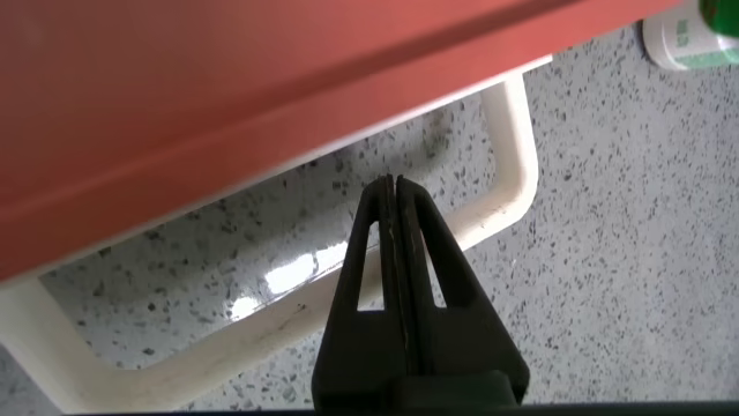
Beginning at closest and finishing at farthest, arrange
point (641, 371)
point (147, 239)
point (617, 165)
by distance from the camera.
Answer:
point (147, 239) < point (617, 165) < point (641, 371)

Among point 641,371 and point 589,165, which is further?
point 641,371

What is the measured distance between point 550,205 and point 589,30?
129 millimetres

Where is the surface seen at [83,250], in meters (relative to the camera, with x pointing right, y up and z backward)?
(-0.043, -0.007, -0.058)

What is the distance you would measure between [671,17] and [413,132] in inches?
5.51

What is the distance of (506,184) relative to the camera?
4.89 inches

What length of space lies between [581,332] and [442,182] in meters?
0.141

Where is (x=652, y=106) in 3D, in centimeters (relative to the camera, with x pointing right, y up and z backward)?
(16.3, 5.6, -20.7)

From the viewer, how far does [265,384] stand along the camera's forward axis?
0.492 ft

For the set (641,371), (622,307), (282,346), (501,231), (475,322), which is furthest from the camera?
(641,371)

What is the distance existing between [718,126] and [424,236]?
0.251 meters

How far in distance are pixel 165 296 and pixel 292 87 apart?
4.01 inches

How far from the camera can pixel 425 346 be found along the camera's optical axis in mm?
72

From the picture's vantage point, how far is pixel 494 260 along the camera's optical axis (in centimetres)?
18.4

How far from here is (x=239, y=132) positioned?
0.200 feet

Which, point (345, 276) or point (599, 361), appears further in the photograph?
point (599, 361)

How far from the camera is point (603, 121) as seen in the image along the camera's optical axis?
0.195 metres

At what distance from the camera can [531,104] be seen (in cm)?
17.4

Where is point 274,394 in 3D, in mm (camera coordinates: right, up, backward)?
(-36, -77, -152)

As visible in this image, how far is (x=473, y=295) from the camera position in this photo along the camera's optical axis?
0.270 ft

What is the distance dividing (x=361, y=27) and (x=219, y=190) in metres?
0.037

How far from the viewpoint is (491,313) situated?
0.078 metres

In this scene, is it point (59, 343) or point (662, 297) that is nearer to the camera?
point (59, 343)
